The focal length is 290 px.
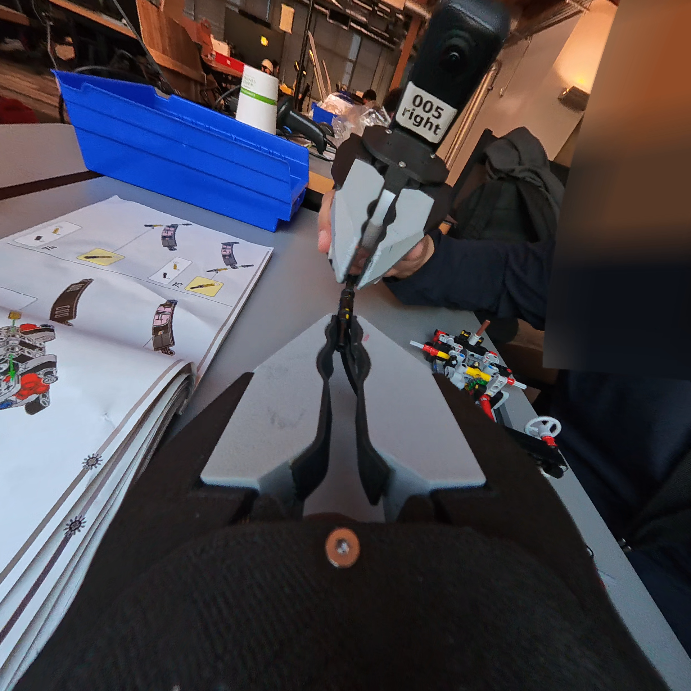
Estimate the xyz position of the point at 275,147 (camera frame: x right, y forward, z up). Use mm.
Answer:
(-131, 541, 370)

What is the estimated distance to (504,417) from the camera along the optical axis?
273 millimetres

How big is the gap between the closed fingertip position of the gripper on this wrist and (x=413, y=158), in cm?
15.3

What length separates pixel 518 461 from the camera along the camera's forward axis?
6.8 centimetres

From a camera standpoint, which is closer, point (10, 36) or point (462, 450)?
point (462, 450)

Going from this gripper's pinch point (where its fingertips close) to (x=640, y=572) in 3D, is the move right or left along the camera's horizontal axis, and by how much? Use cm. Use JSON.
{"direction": "right", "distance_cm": 22.2}

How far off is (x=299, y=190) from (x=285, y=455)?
0.51 metres

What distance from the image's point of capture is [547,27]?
13.979 ft

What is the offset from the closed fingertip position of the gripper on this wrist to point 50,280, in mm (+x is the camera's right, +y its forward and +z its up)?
(-227, 71, 35)

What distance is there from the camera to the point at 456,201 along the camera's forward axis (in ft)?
4.24

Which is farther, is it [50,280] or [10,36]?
[10,36]

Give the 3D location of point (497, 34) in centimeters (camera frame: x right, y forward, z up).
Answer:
(8.6, 16.3, 17.5)

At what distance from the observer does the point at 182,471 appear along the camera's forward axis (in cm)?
6.6

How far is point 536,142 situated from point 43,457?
1.53 m

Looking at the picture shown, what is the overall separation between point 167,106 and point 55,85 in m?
4.30

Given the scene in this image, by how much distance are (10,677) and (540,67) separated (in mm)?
6833

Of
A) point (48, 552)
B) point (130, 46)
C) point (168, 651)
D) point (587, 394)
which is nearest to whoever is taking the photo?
point (168, 651)

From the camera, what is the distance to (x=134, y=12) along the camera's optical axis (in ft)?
1.97

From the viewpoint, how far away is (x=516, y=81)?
16.052ft

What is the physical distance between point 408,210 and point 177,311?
19.8 cm

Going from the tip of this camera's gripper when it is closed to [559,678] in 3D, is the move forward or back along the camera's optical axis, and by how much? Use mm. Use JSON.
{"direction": "back", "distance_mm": 115}

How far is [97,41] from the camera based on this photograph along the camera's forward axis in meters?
2.19

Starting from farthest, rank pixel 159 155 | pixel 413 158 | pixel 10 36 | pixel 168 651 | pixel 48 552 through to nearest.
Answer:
pixel 10 36, pixel 159 155, pixel 413 158, pixel 48 552, pixel 168 651

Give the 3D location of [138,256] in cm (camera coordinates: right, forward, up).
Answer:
(-20.4, 28.4, 8.7)

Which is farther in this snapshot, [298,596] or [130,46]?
[130,46]

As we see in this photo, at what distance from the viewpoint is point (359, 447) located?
0.255ft

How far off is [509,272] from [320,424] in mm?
415
